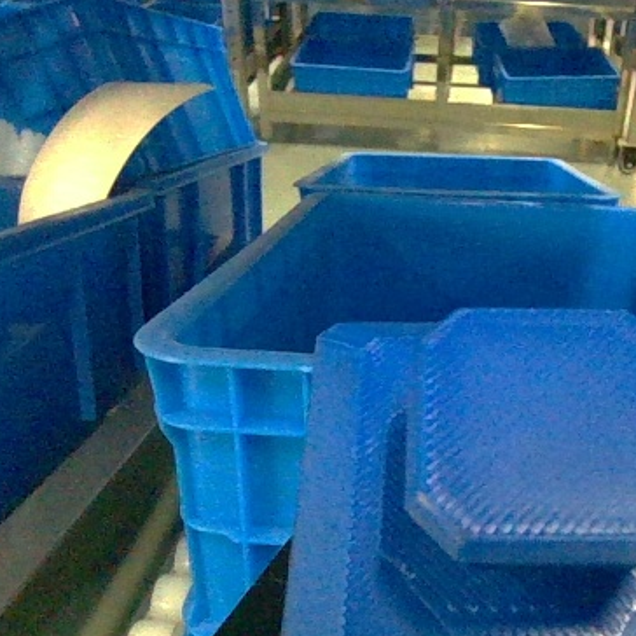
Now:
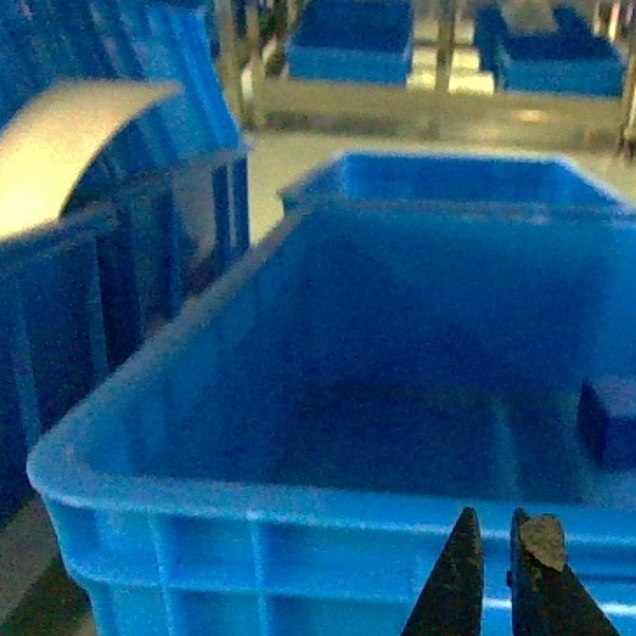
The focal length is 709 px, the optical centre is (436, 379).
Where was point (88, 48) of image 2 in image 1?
[127, 54]
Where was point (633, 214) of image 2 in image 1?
[613, 199]
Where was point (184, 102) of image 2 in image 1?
[206, 105]
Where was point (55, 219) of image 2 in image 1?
[103, 199]
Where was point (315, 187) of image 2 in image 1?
[326, 180]
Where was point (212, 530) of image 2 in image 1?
[271, 389]
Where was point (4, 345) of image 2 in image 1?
[64, 303]
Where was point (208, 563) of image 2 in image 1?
[268, 413]
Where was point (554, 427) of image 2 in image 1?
hidden
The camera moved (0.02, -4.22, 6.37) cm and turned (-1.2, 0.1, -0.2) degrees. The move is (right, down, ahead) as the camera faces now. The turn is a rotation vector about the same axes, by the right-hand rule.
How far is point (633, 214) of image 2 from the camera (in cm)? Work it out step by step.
Same point in image 1: (613, 199)
Lens distortion: small
Corrected for the turn = (613, 199) rotated by (1.2, -0.1, 0.2) degrees = (613, 184)
Disparity in y = 184 - 214 = -30 px
Pixels from centre = 184 - 379 = -195 px
Depth = (focal length * move down - pixels from centre * move ahead) / disparity = (709 * (-4.22) - (-195) * 6.37) / (-30) = (-2991.98 - (-1242.15)) / (-30) = -1749.83 / (-30) = 58.3 cm
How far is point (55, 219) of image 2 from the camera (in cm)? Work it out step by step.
Same point in image 1: (103, 199)
Lens distortion: small
Corrected for the turn = (103, 199) rotated by (1.2, -0.1, 0.2) degrees = (100, 182)
Disparity in x = 100 - 55 = 45 px
Pixels from centre = 100 - 436 = -336 px
Depth = (focal length * move right - pixels from centre * move ahead) / disparity = (709 * 0.02 - (-336) * 6.37) / 45 = (14.18 - (-2140.32)) / 45 = 2154.5 / 45 = 47.9 cm
